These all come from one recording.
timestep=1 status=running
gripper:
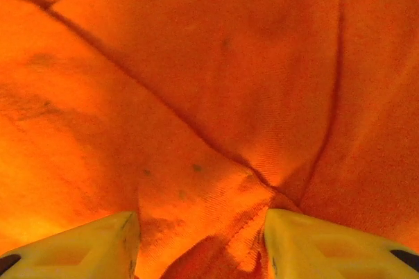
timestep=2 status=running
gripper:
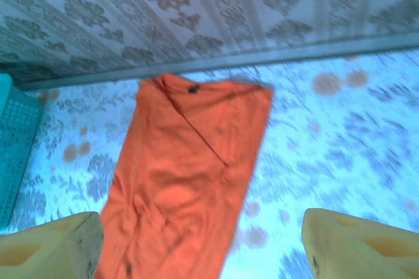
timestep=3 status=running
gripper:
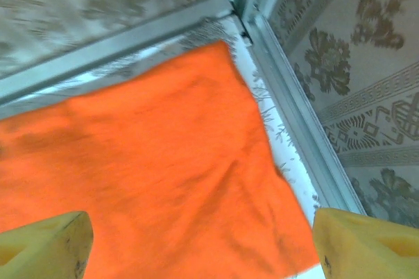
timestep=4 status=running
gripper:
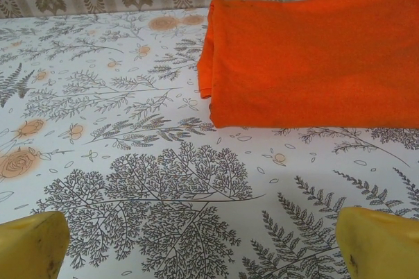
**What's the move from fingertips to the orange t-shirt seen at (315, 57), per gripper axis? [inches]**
4.4 inches right, 0.6 inches up and 7.5 inches forward in the gripper frame.

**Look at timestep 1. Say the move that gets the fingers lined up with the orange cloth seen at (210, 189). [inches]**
0.1 inches right and 0.4 inches up, then it's aligned.

